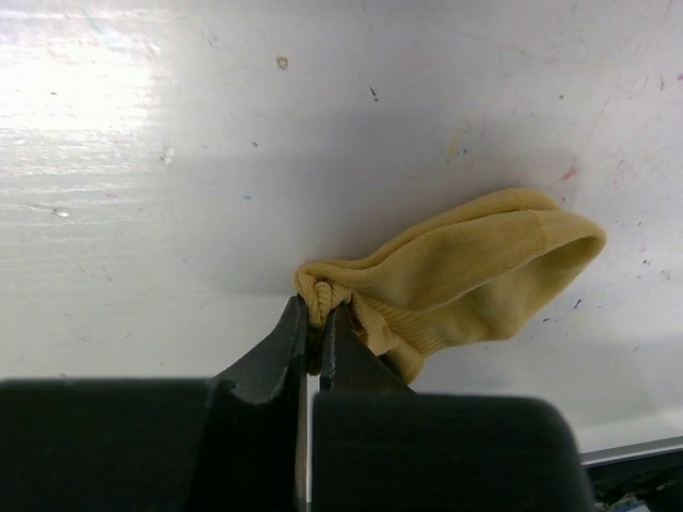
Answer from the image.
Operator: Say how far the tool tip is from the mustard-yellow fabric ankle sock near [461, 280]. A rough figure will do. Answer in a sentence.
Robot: The mustard-yellow fabric ankle sock near [461, 280] sits 5 centimetres from the gripper's fingertips.
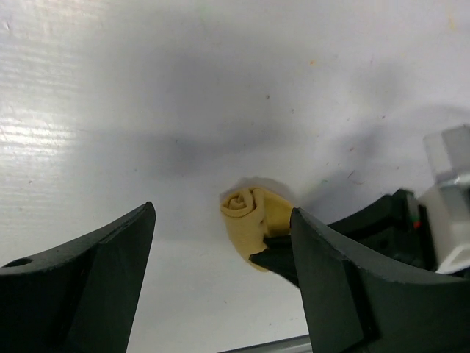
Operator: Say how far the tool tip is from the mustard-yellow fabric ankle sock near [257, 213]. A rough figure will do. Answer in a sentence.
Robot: The mustard-yellow fabric ankle sock near [257, 213] sits 9 centimetres from the gripper's fingertips.
